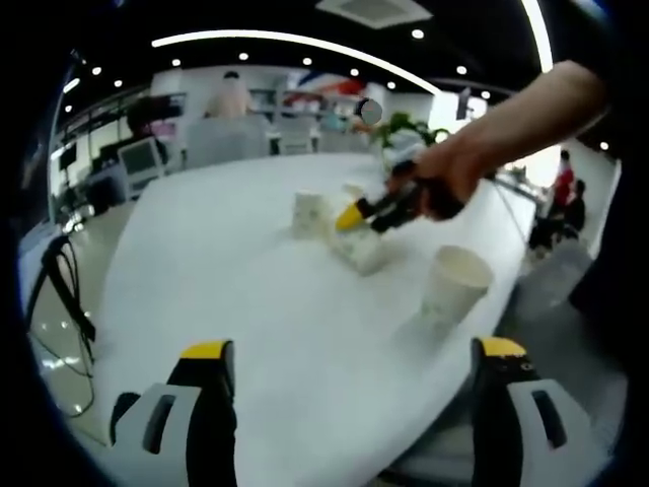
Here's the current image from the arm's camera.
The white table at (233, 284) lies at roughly 270 mm from the camera.
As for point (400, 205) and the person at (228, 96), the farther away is the person at (228, 96).
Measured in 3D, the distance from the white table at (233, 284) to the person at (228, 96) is 2470 mm.
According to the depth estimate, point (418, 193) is 281 mm from the camera.
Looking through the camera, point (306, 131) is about 2692 mm away.
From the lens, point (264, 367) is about 181 mm away.
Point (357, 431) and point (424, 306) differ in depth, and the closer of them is point (357, 431).
